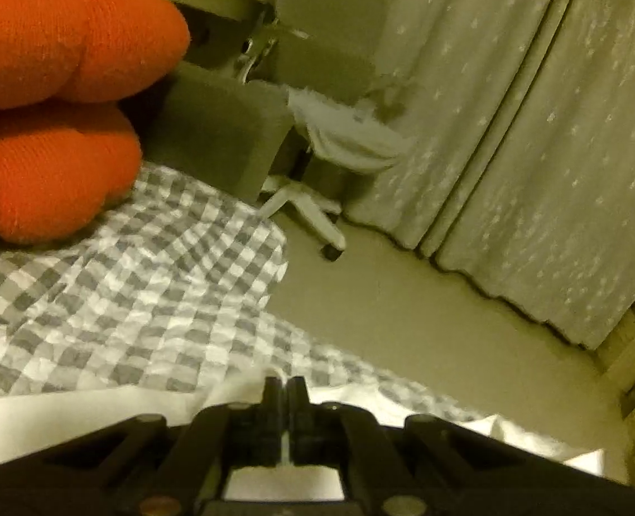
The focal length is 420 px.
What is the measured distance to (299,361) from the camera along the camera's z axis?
1.083 ft

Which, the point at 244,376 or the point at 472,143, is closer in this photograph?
the point at 244,376

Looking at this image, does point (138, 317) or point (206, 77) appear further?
point (206, 77)

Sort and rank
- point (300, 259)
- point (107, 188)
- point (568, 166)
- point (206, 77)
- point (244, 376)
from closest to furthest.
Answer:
point (244, 376)
point (107, 188)
point (206, 77)
point (300, 259)
point (568, 166)

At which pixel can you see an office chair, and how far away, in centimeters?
[302, 207], 147.7 centimeters

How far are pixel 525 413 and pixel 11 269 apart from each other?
56.99 inches

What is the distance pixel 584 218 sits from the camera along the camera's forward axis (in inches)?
65.26

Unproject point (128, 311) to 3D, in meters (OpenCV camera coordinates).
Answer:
(-0.143, 0.040, 0.292)

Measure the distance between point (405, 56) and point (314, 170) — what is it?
0.617 meters

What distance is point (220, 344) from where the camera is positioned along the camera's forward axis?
0.292 meters

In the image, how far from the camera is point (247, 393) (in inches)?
10.11

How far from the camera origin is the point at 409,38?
1.507m

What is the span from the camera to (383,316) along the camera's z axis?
1311mm

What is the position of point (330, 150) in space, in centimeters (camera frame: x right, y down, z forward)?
(4.0, -30.4, 116.0)

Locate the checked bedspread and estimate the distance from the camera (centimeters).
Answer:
[91, 307], 27.4 centimeters

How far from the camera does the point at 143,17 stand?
292mm

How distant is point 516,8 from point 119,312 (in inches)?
71.86

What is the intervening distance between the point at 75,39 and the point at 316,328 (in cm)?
94.7

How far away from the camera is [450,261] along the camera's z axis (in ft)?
5.996
